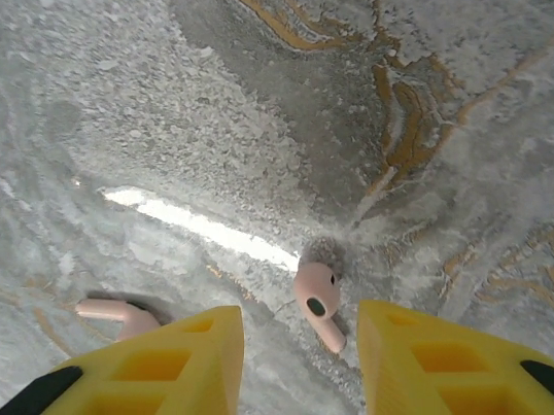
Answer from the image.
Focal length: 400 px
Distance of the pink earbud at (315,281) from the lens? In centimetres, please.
about 11.4cm
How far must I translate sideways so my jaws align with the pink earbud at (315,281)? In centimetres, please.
right: 0.5cm
